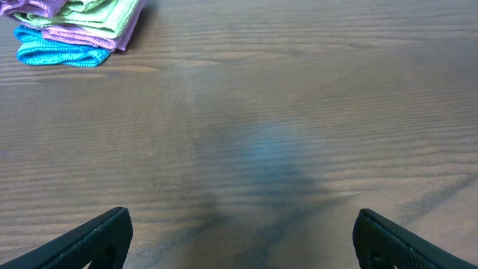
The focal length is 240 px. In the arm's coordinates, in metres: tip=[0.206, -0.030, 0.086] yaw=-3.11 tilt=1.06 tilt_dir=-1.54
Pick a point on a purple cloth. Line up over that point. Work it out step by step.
Purple cloth: at (69, 33)
Going straight down, the gripper lands at: (239, 258)
Offset right in the image ≈ -0.189 m
Offset up in the image ≈ 0.216 m
Image right, in the arm's axes = (cos(yaw), sin(yaw)) = (cos(-3.11), sin(-3.11)) = (-1.000, -0.032)
Image up, in the arm's axes = (-sin(yaw), cos(yaw)) = (0.032, -1.000)
Move = offset right · image right + offset up · image up = -0.189 · (-1.000, -0.032) + 0.216 · (0.032, -1.000) = (0.196, -0.210) m
Target = tip + move = (0.206, -0.030) + (0.196, -0.210) = (0.402, -0.240) m
Distance to move = √(0.196² + (-0.210)²) = 0.287 m
Lined up already (within 0.02 m)? 0.287 ≥ 0.02, so no
